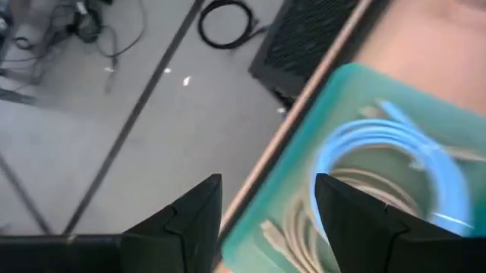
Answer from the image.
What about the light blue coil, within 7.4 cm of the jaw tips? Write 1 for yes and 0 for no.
0
